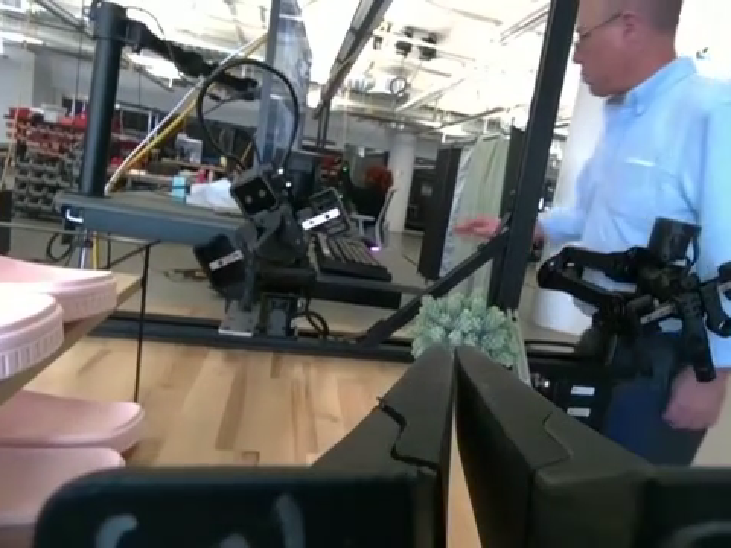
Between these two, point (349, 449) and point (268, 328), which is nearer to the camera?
point (349, 449)

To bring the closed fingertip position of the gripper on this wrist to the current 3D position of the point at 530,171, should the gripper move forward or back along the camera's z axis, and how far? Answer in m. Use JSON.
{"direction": "forward", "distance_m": 0.585}

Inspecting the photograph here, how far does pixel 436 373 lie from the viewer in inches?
3.42

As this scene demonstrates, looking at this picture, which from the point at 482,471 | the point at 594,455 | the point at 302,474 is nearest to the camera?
the point at 302,474

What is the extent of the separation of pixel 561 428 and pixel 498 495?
14mm

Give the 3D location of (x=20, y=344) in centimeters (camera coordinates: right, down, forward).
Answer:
(-16.8, 3.5, 25.4)

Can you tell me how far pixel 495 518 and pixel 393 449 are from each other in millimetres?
24

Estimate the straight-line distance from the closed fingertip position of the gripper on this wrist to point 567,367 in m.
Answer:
0.792

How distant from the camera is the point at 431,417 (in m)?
0.069

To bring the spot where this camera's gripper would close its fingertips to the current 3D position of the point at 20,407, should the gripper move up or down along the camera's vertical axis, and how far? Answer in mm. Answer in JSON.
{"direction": "down", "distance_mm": 86}

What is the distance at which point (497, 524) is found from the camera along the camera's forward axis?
0.070 m

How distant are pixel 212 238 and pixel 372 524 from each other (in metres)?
0.619

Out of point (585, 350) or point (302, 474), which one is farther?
point (585, 350)

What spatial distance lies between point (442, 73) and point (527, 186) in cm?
364.5

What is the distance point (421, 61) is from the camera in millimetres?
3996

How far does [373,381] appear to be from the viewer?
60.2 cm

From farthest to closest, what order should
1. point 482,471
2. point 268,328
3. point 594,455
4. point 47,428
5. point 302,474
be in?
point 268,328
point 47,428
point 482,471
point 594,455
point 302,474

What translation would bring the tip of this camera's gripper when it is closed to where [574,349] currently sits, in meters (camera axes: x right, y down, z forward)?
(0.350, 0.112, 0.730)

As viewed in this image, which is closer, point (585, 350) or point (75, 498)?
point (75, 498)

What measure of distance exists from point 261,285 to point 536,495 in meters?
0.633

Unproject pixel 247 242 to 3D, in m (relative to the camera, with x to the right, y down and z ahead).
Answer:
(-0.143, -0.038, 0.621)

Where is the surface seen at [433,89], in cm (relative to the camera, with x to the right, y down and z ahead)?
(56.3, -152.0, 403.6)

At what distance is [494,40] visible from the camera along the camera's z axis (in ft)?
12.543

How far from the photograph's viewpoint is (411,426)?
0.219 ft

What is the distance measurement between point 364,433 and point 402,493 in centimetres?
3.3

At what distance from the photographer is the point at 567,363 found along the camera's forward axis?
817 millimetres

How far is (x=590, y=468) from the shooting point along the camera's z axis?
2.11 inches
